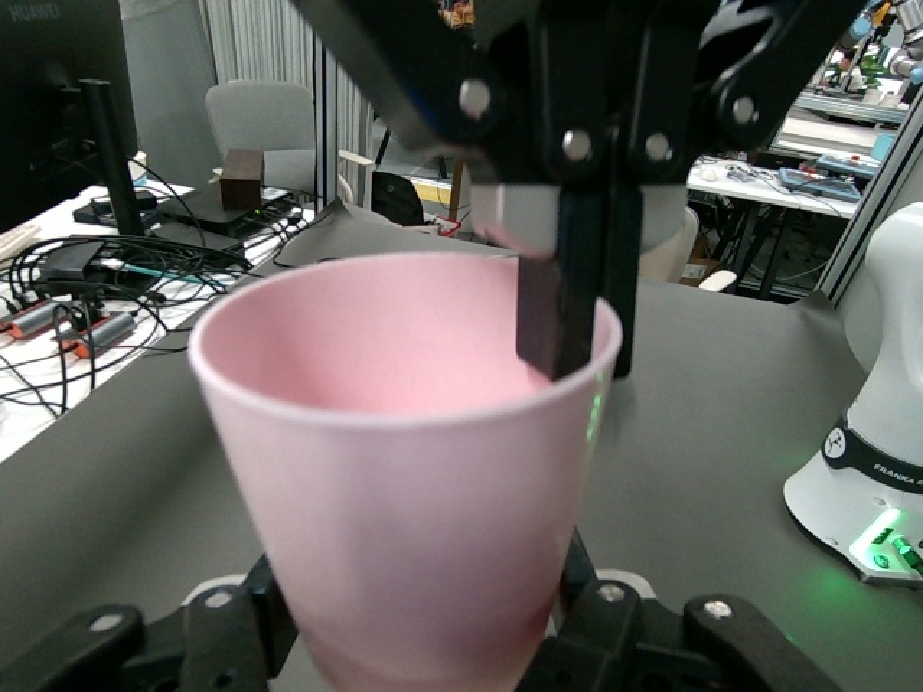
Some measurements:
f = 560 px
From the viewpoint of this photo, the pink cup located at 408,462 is 8.1 cm away.
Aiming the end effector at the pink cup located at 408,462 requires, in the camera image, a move up.
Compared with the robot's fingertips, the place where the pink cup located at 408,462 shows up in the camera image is higher.
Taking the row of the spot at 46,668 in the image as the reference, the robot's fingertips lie above it.
